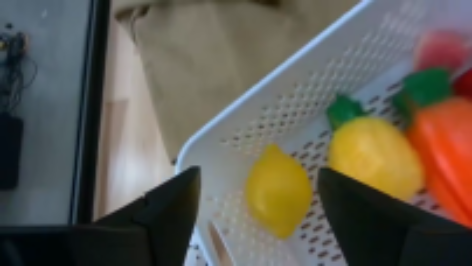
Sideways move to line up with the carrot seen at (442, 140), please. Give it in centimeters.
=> right: 9.8
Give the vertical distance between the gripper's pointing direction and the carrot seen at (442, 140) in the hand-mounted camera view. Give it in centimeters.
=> up: 1.0
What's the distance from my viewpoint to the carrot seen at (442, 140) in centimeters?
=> 12.5
